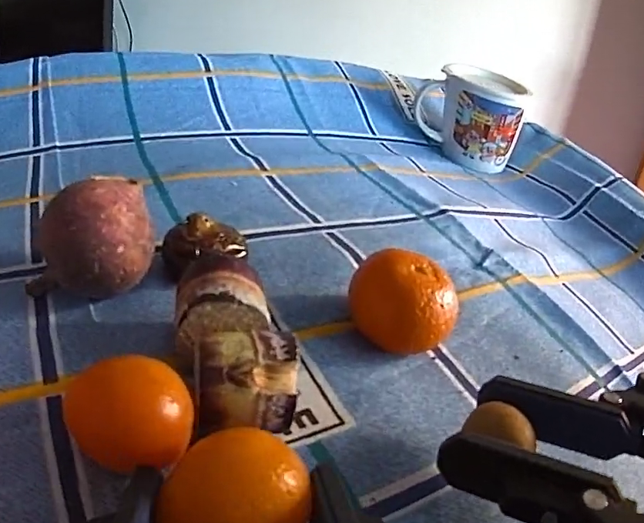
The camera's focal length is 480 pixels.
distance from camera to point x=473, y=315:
9 inches
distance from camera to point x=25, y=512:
4 inches
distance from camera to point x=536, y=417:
6 inches
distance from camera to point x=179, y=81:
15 inches
